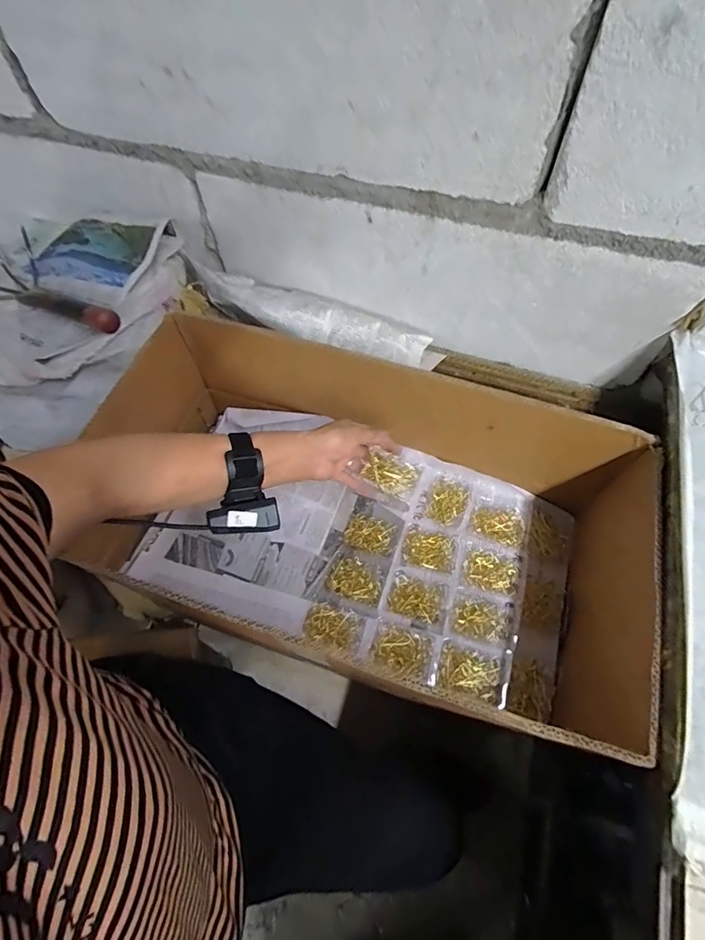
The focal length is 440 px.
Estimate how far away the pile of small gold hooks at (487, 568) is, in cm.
60.3
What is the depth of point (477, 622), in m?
0.558
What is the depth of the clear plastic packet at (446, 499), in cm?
64.2
